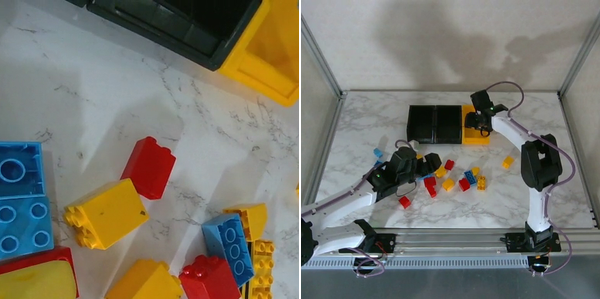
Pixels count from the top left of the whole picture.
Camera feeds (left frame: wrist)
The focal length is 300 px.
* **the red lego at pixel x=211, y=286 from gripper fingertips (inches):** 6.1
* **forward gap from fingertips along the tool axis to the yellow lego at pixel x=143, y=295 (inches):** 2.7
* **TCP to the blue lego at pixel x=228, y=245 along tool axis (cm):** 14.4
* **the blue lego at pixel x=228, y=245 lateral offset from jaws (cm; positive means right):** 2.7
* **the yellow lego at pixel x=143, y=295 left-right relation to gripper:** left
